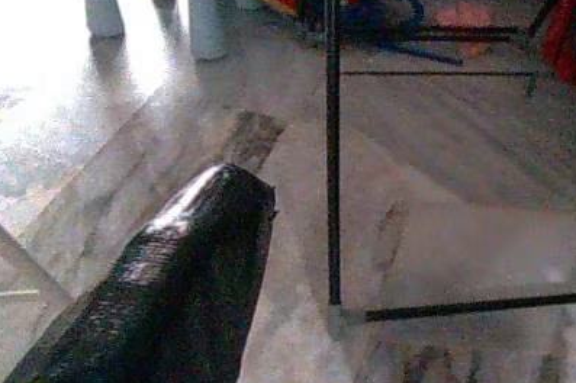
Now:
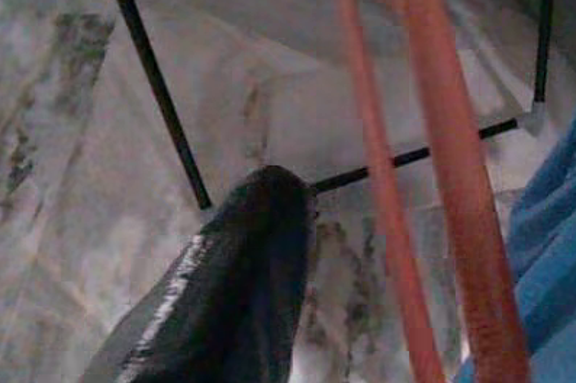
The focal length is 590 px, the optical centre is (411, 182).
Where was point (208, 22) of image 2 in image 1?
[362, 142]
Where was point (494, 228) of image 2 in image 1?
moved
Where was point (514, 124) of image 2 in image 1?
out of view
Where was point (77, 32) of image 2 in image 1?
[253, 128]
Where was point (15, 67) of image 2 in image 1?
[197, 145]
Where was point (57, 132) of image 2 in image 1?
hidden
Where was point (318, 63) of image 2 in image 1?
[452, 196]
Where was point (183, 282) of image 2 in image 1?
on the gripper
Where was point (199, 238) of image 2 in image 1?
on the gripper
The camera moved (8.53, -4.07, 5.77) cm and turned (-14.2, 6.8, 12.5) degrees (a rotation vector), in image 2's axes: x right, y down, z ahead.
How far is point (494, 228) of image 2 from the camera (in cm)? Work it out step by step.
In image 1: it moved, so can't triangulate
Depth by eye ≈ 9.9 cm
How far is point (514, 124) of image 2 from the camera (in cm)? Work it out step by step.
In image 1: out of view, so can't triangulate
Depth by eye ≈ 99.6 cm
